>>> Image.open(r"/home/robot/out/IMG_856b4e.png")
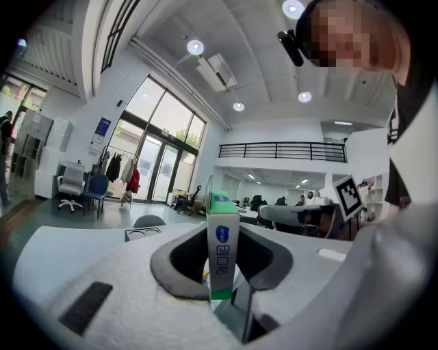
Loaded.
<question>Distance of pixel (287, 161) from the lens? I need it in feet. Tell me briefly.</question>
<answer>Close to 13.2 ft.</answer>
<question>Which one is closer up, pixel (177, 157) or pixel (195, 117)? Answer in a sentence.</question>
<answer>Pixel (177, 157) is closer.</answer>
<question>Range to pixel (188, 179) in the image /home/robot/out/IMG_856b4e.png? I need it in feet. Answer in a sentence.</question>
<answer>That's 15.5 ft.</answer>
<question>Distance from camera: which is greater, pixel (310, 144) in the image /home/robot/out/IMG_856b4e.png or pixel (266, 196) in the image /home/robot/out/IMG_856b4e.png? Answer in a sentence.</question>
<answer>That's pixel (266, 196) in the image /home/robot/out/IMG_856b4e.png.</answer>
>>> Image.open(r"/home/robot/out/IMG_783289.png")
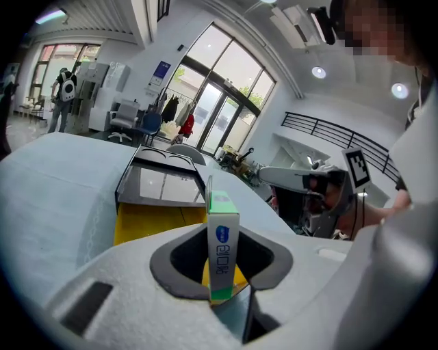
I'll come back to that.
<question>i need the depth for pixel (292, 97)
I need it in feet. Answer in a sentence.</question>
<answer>The camera is 12.6 ft from pixel (292, 97).</answer>
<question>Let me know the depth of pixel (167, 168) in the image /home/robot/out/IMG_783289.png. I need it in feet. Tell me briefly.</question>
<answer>Approximately 1.0 ft.</answer>
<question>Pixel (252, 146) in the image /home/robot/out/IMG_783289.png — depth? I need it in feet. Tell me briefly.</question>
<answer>Looks like 14.2 ft.</answer>
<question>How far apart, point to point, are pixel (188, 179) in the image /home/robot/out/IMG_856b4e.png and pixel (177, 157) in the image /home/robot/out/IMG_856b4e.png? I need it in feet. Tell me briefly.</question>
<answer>About 3.8 ft.</answer>
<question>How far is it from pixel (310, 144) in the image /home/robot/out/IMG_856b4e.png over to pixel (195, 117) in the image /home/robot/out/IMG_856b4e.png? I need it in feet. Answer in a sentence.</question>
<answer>It comes to 18.3 ft.</answer>
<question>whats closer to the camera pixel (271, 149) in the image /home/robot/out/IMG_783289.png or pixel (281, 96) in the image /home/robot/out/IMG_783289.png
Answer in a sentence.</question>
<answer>Pixel (281, 96) in the image /home/robot/out/IMG_783289.png is closest.</answer>
